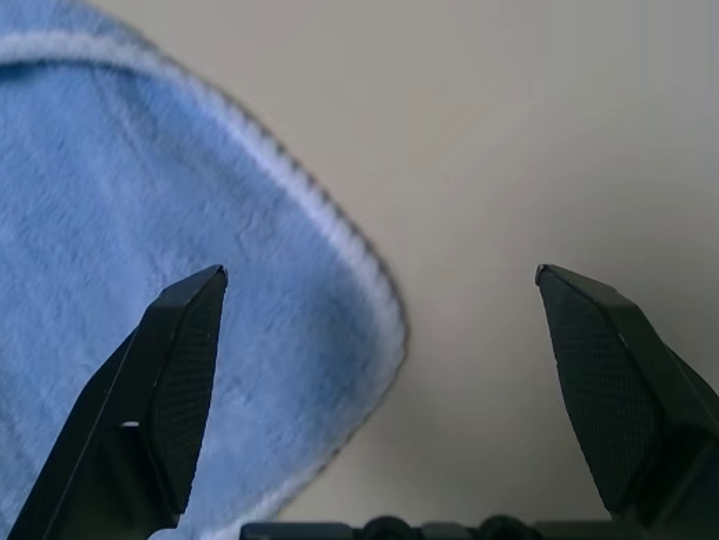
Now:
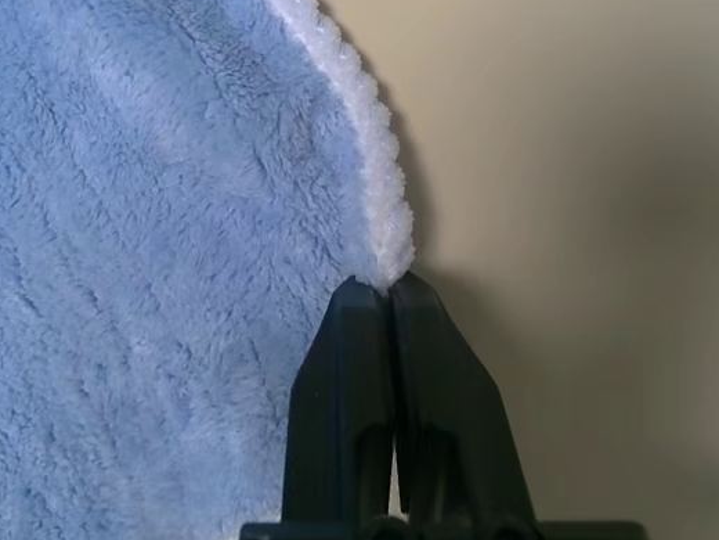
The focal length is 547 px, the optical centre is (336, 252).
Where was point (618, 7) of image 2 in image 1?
[473, 115]
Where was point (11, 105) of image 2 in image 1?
[89, 216]
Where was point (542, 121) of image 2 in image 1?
[438, 189]
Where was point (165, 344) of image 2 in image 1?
hidden
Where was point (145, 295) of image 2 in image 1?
hidden
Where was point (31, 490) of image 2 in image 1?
hidden
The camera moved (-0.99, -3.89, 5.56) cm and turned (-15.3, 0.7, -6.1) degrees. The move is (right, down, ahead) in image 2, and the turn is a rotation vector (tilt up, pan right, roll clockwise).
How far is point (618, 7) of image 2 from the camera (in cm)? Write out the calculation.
Match in image 1: (473, 115)
Lens distortion: small
Corrected for the turn = (473, 115) rotated by (15.3, -0.7, 6.1) degrees = (504, -37)
Shift in x = 504 - 618 = -114 px
Pixels from centre = 504 - 336 = 168 px
Depth = (focal length × move right - pixels from centre × move ahead) / shift = (547 × (-0.99) - 168 × 5.56) / (-114) = (-541.53 - 934.08) / (-114) = -1475.61 / (-114) = 12.9 cm
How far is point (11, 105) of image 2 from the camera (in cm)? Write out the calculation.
Match in image 1: (89, 216)
Lens distortion: small
Corrected for the turn = (89, 216) rotated by (15.3, -0.7, 6.1) degrees = (79, 33)
Shift in y = 33 - 105 = -72 px
Pixels from centre = 33 - 252 = -219 px
Depth = (focal length × move down - pixels from centre × move ahead) / shift = (547 × (-3.89) - (-219) × 5.56) / (-72) = (-2127.83 - (-1217.64)) / (-72) = -910.19 / (-72) = 12.6 cm
